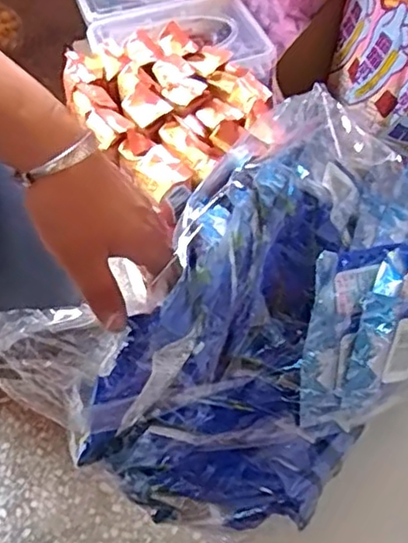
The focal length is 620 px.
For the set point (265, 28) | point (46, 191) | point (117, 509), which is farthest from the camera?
point (265, 28)

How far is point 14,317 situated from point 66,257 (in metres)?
0.083

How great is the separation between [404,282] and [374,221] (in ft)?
0.303

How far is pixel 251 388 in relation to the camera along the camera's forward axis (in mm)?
442

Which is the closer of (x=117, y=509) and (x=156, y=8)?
(x=117, y=509)

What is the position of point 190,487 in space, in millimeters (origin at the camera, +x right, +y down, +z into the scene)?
(-9, 145, 421)

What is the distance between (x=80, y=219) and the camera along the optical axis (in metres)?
0.344

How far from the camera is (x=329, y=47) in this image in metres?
0.684

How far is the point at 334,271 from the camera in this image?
42.9 cm

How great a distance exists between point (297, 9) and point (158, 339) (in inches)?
17.52

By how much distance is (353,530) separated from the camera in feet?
1.615

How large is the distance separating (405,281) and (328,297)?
0.180ft

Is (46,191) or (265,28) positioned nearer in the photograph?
(46,191)

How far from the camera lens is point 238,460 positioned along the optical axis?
16.72 inches

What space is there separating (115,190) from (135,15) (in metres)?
0.492

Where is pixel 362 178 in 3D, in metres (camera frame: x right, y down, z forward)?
(0.135, -0.079, 0.523)

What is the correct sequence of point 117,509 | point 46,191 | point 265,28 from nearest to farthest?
point 46,191 < point 117,509 < point 265,28

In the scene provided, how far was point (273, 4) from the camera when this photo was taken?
676 millimetres

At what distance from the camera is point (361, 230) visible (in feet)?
1.630

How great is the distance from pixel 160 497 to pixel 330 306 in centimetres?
17.3

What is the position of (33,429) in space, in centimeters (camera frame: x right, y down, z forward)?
(-18.4, 17.1, 68.3)

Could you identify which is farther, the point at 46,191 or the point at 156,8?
the point at 156,8

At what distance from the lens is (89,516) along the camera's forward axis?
62.2 cm
